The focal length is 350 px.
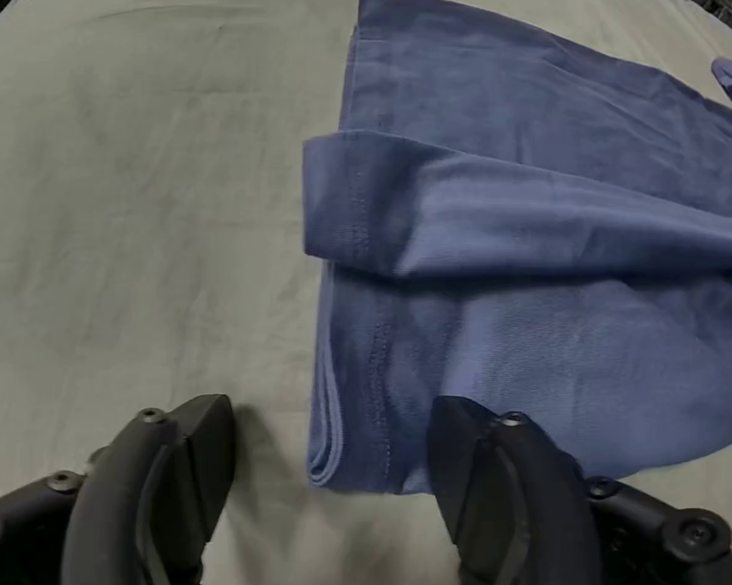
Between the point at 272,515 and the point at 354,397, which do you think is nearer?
the point at 272,515

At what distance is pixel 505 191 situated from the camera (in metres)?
0.141

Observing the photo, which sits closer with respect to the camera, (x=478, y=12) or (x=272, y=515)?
(x=272, y=515)

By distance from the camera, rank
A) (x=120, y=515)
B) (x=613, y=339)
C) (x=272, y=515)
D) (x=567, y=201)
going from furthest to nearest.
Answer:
(x=613, y=339)
(x=567, y=201)
(x=272, y=515)
(x=120, y=515)

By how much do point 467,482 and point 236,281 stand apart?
10.4cm

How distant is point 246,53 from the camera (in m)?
0.172

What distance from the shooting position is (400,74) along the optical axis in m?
0.163

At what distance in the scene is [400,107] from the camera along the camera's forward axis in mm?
154

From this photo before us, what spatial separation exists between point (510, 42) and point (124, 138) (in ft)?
0.798

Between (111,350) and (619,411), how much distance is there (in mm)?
220

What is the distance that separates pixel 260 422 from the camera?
0.351 feet

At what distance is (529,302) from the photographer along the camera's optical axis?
0.497 feet

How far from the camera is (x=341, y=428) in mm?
114

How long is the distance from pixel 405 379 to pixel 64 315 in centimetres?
14.4

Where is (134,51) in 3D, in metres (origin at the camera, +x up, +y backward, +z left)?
(0.170, -0.174, 0.165)

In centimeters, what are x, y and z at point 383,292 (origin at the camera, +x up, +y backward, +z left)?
(0.0, -14.9, -0.7)

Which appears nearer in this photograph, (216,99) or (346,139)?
(346,139)

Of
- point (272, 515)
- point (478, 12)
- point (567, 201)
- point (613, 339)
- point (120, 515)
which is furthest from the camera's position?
point (478, 12)

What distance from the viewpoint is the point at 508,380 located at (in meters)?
0.141

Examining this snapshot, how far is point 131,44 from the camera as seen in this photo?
178 mm

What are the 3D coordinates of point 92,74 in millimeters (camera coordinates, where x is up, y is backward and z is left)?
(151, -166, 194)

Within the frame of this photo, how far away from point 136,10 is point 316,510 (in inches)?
15.07

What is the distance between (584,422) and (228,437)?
147mm
